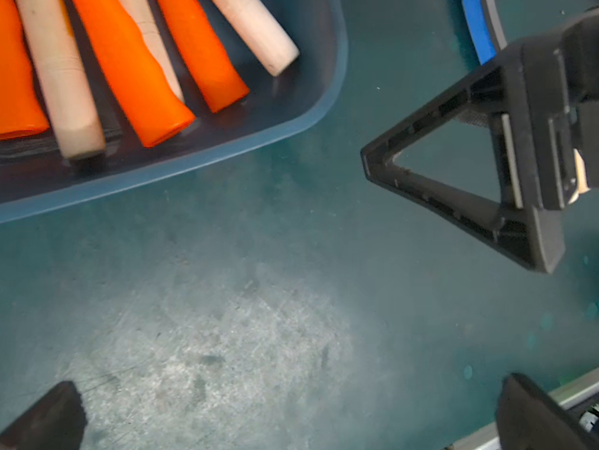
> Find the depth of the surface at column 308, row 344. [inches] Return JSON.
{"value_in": 12.5}
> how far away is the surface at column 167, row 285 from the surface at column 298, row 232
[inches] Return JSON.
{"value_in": 4.0}
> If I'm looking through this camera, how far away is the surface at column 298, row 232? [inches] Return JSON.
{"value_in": 12.1}
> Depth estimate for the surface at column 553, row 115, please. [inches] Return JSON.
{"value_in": 5.2}
